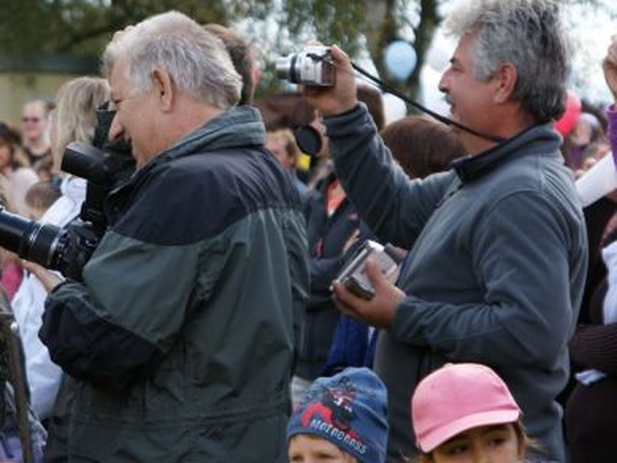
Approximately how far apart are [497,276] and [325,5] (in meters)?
12.0

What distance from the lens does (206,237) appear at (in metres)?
4.14

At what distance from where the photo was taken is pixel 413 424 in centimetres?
429

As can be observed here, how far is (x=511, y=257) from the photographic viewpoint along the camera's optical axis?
4.34m

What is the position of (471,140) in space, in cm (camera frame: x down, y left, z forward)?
(-24, -43, 462)

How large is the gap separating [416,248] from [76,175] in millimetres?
944

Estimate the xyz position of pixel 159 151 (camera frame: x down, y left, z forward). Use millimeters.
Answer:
(-205, 382, 4459)

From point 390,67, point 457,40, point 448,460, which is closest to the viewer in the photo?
point 448,460

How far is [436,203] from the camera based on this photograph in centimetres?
517

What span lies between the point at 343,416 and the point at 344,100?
953 mm

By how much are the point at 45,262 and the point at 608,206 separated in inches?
86.5

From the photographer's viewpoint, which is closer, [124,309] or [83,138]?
[124,309]

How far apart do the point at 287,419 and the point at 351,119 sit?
0.94 meters

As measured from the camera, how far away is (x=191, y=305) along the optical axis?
4.16 meters

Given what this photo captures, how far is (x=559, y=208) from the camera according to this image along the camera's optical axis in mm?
4428

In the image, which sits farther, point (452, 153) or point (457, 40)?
point (452, 153)

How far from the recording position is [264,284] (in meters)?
4.27

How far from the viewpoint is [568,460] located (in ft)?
17.0

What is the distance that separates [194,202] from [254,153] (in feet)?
1.27

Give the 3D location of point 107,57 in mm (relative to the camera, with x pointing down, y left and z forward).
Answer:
(-525, 609, 5268)

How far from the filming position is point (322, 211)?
795 cm

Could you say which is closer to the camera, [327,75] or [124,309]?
[124,309]

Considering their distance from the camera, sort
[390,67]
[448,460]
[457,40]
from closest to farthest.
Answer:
[448,460] → [457,40] → [390,67]
